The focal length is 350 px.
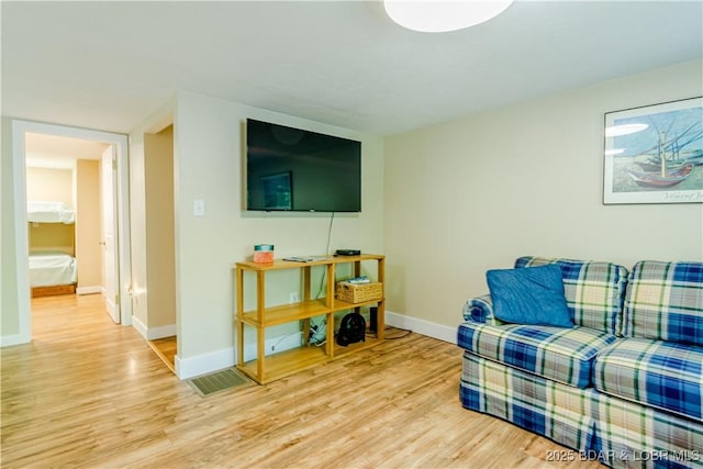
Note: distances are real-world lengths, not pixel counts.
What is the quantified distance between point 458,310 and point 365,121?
2001mm

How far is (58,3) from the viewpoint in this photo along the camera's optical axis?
1.51 meters

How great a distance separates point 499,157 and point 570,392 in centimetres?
191

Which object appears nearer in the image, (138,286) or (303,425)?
(303,425)

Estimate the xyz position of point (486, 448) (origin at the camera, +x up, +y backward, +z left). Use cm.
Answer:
(-110, -180, -69)

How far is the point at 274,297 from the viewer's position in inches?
121

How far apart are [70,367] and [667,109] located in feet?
15.2

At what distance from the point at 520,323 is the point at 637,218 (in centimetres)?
107

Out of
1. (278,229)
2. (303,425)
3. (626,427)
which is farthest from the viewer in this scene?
(278,229)

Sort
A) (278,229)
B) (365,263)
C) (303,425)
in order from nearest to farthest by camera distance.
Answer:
(303,425), (278,229), (365,263)

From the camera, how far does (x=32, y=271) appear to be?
5.21m

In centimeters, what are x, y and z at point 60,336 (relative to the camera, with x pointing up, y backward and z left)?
(-102, -351, 291)

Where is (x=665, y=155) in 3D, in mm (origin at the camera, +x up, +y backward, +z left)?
(495, -2191, -1964)

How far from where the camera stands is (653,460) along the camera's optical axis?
5.10 feet

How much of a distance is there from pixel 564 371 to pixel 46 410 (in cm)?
301

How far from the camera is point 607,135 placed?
240 centimetres

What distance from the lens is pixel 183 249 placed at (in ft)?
8.43

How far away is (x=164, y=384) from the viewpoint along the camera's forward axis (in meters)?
2.50

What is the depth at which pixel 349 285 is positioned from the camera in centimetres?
318

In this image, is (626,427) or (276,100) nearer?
(626,427)

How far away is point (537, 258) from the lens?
258 cm

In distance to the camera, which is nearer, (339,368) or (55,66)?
(55,66)

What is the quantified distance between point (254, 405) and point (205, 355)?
725 mm
